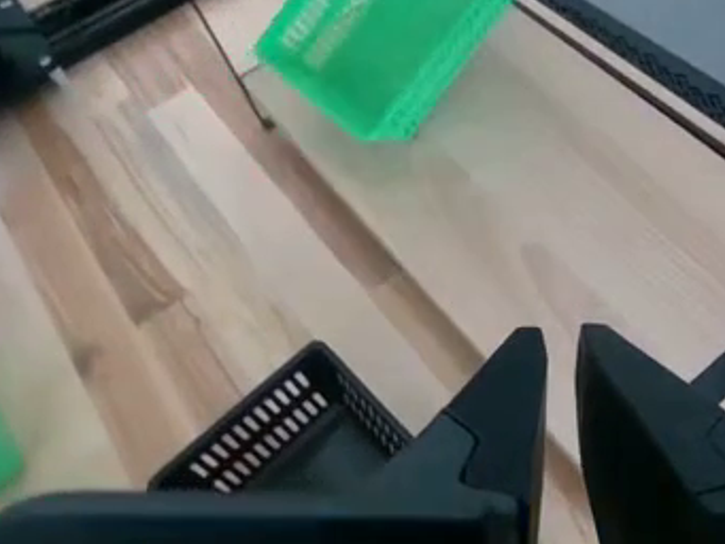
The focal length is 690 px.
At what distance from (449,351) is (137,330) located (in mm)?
214

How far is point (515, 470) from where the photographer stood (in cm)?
6.1

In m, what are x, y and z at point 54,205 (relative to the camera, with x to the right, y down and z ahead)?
(-0.232, -0.053, 0.579)

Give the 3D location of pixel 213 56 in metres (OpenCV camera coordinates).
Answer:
(-0.127, -0.190, 0.627)

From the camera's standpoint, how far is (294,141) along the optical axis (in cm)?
49.5

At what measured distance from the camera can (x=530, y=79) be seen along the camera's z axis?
46.5 cm

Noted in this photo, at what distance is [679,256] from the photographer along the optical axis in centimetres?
37.3

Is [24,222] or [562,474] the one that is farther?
[24,222]

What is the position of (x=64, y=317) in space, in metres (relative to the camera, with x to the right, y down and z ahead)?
(-0.199, 0.030, 0.518)

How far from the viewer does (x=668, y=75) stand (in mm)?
847

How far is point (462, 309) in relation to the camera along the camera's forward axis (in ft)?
1.292

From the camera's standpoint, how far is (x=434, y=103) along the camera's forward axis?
1.526ft

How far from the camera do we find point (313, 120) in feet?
1.633

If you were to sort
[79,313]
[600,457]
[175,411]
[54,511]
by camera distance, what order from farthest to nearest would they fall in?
1. [79,313]
2. [175,411]
3. [600,457]
4. [54,511]

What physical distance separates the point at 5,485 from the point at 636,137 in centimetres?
44.5

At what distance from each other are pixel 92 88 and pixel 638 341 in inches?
20.37

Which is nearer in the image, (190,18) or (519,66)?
(519,66)

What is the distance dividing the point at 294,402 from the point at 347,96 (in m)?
0.211

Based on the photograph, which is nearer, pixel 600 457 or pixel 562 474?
pixel 600 457

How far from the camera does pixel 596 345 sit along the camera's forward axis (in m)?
0.093

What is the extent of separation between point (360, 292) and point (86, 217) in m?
0.233

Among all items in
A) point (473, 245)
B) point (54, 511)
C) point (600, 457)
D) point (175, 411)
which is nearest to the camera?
point (54, 511)

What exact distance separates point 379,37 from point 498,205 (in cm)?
16.0
